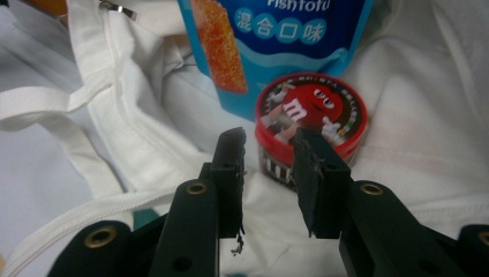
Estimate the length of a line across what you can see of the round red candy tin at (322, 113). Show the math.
Real span ≈ 6.7 cm
Edge pixels: (259, 148), (358, 95)
Apparent span = √((358 − 259)² + (148 − 95)²) = 112 px
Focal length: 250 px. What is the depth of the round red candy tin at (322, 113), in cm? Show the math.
Distance from the camera = focal length × real span ÷ apparent span = 250 × 6.7 ÷ 112 = 15.0 cm
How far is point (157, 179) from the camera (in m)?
0.163
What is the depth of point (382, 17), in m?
0.193
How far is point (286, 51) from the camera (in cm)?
16.3
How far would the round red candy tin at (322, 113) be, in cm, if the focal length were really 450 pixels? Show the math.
Distance from the camera = focal length × real span ÷ apparent span = 450 × 6.7 ÷ 112 = 26.9 cm
